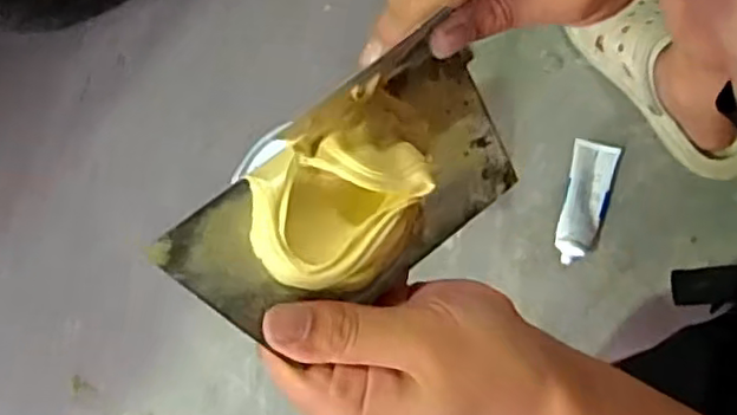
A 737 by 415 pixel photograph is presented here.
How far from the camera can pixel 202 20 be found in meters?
0.932

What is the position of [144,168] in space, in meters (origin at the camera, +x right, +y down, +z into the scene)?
(-0.244, -0.044, 0.865)

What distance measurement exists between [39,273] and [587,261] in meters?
0.600

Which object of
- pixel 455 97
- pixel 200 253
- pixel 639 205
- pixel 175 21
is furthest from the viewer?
pixel 175 21

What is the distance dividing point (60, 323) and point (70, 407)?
91 millimetres

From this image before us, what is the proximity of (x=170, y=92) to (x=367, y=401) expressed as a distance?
68.5cm

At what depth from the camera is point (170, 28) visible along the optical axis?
36.52 inches

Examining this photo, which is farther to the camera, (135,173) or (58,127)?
(58,127)

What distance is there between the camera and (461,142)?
0.332 m

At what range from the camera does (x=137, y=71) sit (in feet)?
3.008

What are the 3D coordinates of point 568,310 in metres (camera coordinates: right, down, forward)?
(0.218, 0.111, 0.806)

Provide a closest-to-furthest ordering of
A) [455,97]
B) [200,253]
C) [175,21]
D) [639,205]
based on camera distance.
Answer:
[200,253]
[455,97]
[639,205]
[175,21]

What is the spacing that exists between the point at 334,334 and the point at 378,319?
0.69 inches

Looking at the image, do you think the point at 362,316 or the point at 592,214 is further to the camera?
the point at 592,214

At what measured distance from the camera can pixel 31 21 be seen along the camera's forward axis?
78.6 cm

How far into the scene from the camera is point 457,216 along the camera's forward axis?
0.334 meters

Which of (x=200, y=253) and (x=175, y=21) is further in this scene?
(x=175, y=21)

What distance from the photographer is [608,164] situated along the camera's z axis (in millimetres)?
824

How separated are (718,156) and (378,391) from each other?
0.627 meters

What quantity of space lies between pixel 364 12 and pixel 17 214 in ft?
1.552

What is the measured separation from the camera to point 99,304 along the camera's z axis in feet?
2.854

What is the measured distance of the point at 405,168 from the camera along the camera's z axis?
0.291 m

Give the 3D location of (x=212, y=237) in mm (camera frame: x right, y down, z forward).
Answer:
(-55, 10, 281)
